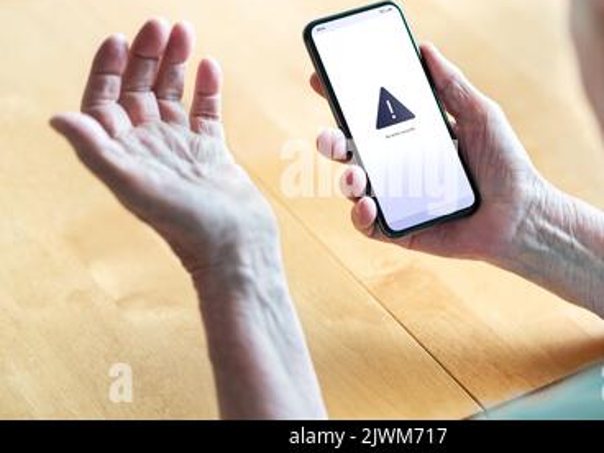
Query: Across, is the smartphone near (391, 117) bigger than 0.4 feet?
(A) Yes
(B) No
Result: (B) No
